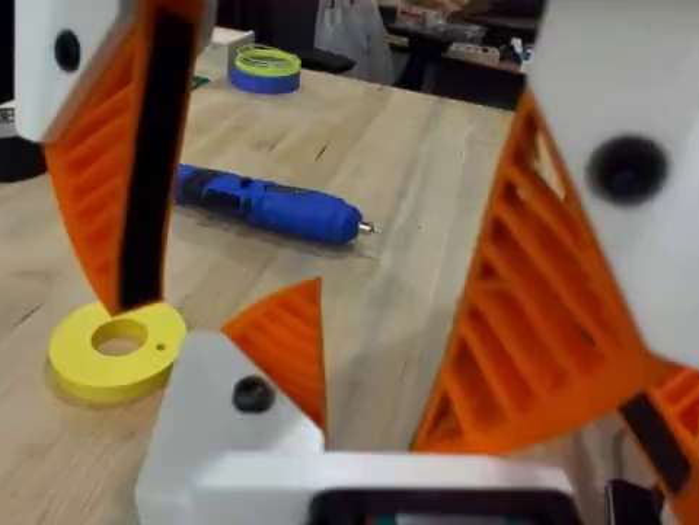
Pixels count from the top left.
Tell me the distance between the camera and pixel 450,503. [inches] Roughly is fine. Roughly 3 inches.
Can you tell how far the disc at pixel 118,347 is from the camera in inches? Roughly is fine. Roughly 14 inches.
Is it more than 10 inches from the camera to pixel 163,222? No.
Assess if pixel 303,57 is at a larger distance from the camera than pixel 99,213. Yes.
closer one? pixel 379,477 / pixel 519,131 Pixel 379,477.
What's the z-distance of pixel 524,360 from the camera in inches? Roughly is fine. Roughly 5 inches.
How far is pixel 450,503 away from the disc at pixel 118,347 in inches? Roughly is fine. Roughly 13 inches.
